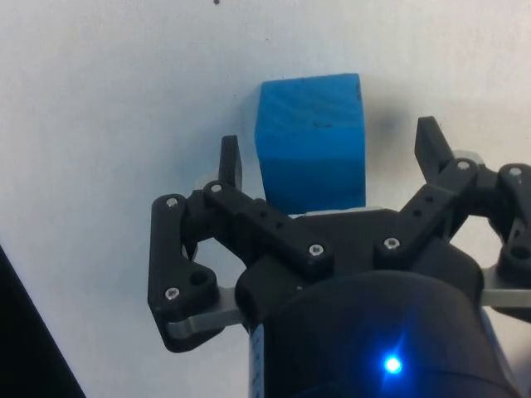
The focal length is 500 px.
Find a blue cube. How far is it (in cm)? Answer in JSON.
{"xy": [314, 138], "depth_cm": 22.0}
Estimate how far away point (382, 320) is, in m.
0.109
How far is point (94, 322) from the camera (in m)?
0.410
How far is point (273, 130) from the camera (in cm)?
22.3
